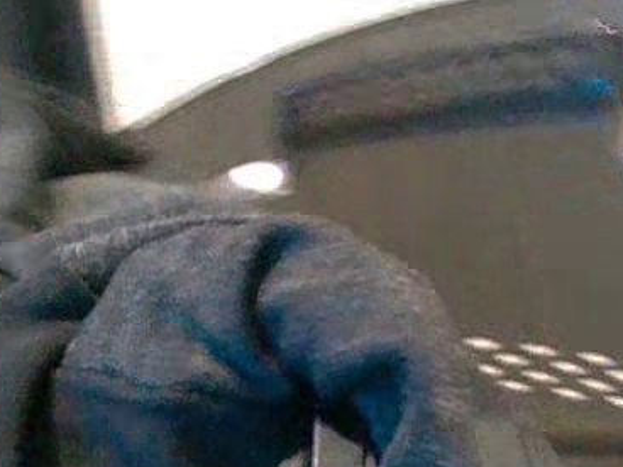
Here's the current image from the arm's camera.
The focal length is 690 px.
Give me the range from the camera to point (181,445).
0.090 meters

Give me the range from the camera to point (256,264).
0.098 meters

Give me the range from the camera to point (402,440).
0.074 meters

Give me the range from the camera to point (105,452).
0.094 meters

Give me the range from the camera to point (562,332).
0.259 meters

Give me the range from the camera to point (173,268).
0.102 meters

